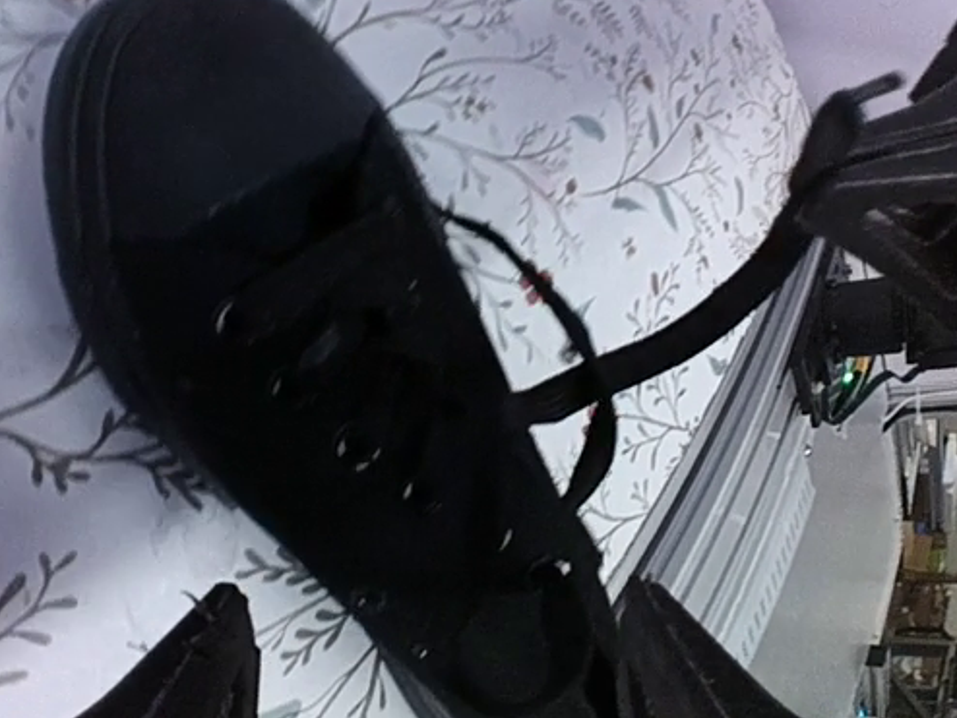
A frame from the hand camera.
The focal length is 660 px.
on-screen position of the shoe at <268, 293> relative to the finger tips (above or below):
Above
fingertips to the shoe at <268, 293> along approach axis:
39 millimeters
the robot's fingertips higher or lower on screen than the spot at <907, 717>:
Higher
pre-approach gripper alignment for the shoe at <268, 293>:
Left 30 millimeters and up 37 millimeters
